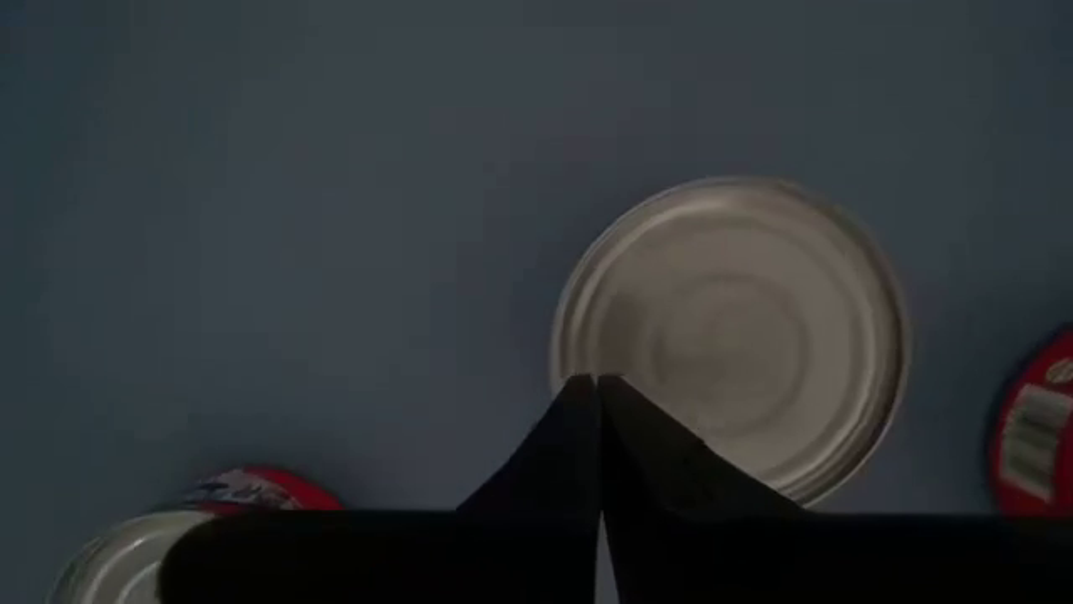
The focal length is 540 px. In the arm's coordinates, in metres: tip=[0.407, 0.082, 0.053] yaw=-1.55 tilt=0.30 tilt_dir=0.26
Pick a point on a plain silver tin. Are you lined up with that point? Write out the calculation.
Plain silver tin: pixel (736, 328)
Where the gripper would land: (589, 369)
Gap right in the picture ≈ 0.036 m
Gap up in the picture ≈ 0.011 m
Picture right, in the arm's axes = (cos(yaw), sin(yaw)) = (cos(-1.55), sin(-1.55)) = (0.021, -1.000)
Picture up, in the arm's axes = (-sin(yaw), cos(yaw)) = (1.000, 0.021)
Move = gap right × picture right + gap up × picture up = 0.036 × (0.021, -1.000) + 0.011 × (1.000, 0.021) = (0.012, -0.036) m
New position = tip + move = (0.407, 0.082) + (0.012, -0.036) = (0.419, 0.046) m
Length of the move = √(0.012² + (-0.036)²) = 0.038 m
Lined up (within 0.02 m)? 0.038 ≥ 0.02, so no
